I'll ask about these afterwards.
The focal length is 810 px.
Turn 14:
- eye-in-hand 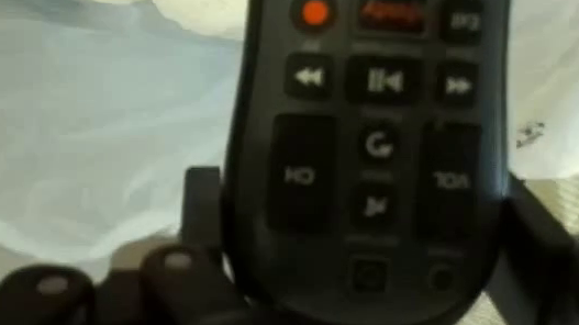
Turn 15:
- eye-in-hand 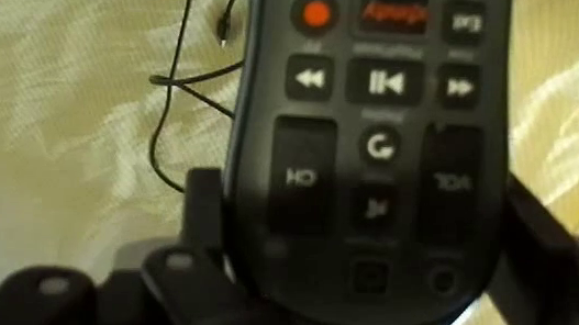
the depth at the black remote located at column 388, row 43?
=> 137 mm
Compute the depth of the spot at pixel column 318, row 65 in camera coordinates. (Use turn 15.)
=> 137 mm
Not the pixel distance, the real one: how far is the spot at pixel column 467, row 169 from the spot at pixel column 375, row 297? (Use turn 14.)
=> 26 mm
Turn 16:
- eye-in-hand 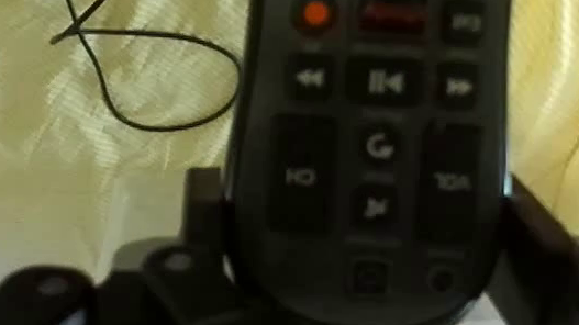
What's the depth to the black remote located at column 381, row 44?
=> 139 mm
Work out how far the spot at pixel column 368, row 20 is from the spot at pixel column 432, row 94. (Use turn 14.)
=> 16 mm
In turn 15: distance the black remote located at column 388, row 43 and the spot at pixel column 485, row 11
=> 17 mm
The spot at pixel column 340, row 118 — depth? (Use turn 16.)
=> 140 mm
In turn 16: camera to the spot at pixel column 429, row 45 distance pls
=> 139 mm
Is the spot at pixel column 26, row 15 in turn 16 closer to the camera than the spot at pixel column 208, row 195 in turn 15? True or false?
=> false
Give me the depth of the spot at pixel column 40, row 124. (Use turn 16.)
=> 835 mm
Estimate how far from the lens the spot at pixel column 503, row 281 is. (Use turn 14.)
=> 153 mm
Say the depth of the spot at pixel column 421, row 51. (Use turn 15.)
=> 138 mm
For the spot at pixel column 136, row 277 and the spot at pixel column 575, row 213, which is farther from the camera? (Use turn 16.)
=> the spot at pixel column 575, row 213
